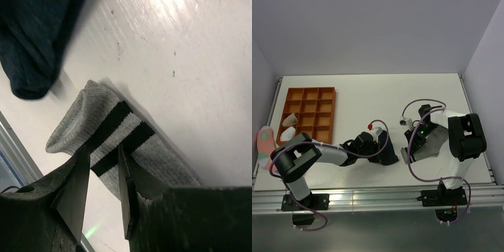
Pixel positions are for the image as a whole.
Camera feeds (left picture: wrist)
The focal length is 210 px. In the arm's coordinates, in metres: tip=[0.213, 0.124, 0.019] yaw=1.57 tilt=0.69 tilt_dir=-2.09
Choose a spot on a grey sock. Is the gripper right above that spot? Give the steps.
Grey sock: pixel (148, 152)
Where the gripper would land: (104, 149)
Gap right in the picture ≈ 0.033 m
Gap up in the picture ≈ 0.010 m
Picture right, in the arm's axes = (cos(yaw), sin(yaw)) = (cos(1.57), sin(1.57)) = (0.001, 1.000)
Picture up, in the arm's axes = (-sin(yaw), cos(yaw)) = (-1.000, 0.001)
Move = gap right * picture right + gap up * picture up = 0.033 * (0.001, 1.000) + 0.010 * (-1.000, 0.001) = (-0.010, 0.033) m
Goal = tip + move = (0.213, 0.124) + (-0.010, 0.033) = (0.203, 0.157) m
Distance to move = sqrt((-0.010)^2 + 0.033^2) = 0.034 m
Lined up (within 0.02 m)? 0.034 >= 0.02, so no
